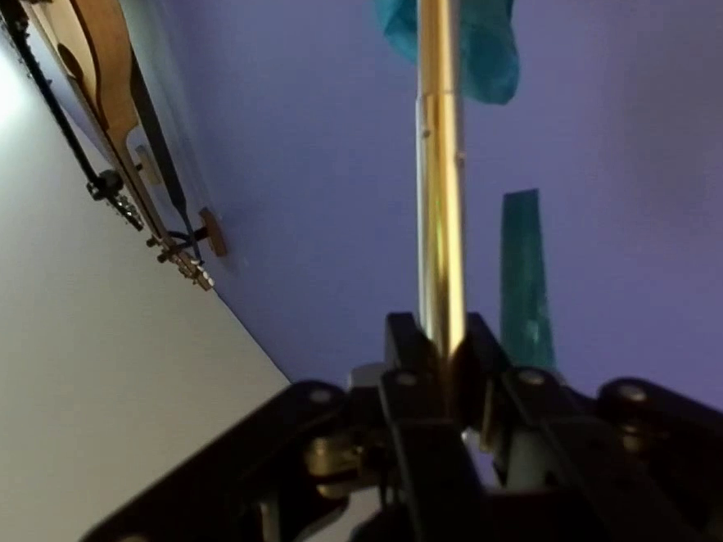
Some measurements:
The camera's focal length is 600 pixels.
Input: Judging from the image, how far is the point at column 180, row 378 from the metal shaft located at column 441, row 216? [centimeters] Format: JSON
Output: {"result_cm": 124.9}
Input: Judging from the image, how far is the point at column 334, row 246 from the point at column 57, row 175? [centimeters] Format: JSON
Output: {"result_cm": 168.5}
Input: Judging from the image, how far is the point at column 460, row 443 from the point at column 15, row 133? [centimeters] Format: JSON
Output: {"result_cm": 266.0}
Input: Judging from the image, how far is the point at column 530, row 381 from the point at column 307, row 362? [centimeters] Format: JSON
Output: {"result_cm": 103.3}
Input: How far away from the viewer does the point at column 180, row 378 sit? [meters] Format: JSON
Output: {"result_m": 1.310}
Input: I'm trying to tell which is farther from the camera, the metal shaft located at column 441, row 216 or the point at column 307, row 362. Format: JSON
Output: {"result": "point at column 307, row 362"}
